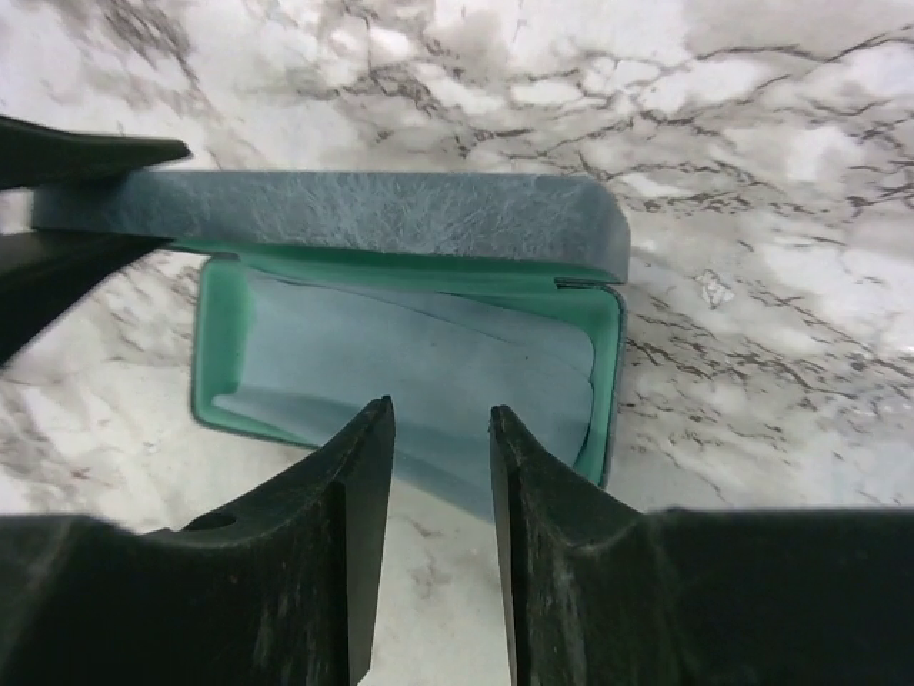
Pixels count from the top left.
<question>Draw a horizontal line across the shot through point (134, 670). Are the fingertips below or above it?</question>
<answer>Above</answer>
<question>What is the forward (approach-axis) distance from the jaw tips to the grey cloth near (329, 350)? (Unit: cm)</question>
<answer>5.8 centimetres</answer>
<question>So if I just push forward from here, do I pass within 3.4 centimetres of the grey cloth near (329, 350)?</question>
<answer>Nope</answer>
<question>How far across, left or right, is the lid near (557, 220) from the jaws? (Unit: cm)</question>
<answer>2.3 centimetres right</answer>
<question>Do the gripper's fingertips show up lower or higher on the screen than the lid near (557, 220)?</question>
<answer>Lower</answer>
